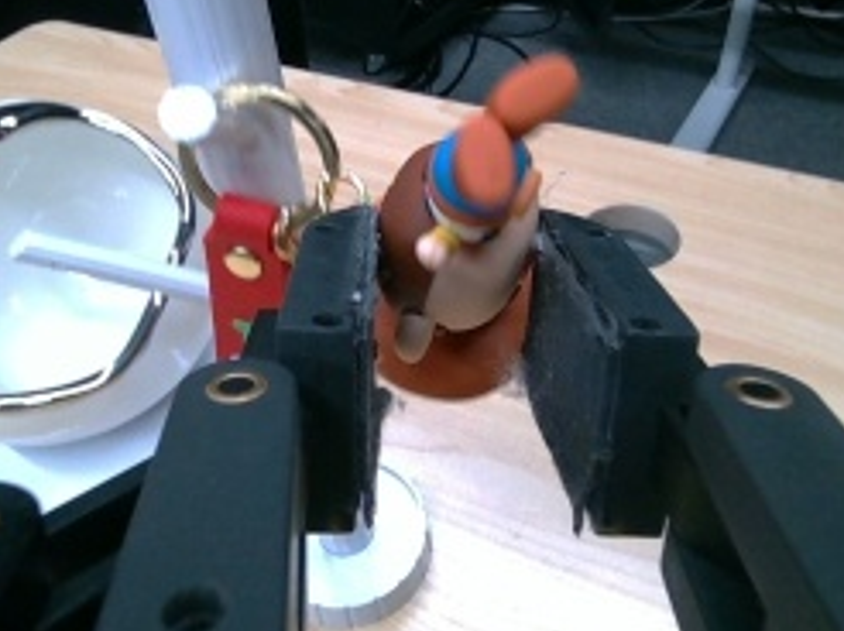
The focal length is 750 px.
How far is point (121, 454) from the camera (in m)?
0.298
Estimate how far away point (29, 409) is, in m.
0.253
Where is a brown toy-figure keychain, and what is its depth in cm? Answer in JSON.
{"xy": [458, 204], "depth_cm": 8.8}
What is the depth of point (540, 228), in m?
0.100
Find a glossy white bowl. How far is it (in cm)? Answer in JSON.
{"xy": [32, 354], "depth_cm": 32.3}
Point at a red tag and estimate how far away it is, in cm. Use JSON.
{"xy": [252, 272], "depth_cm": 13.3}
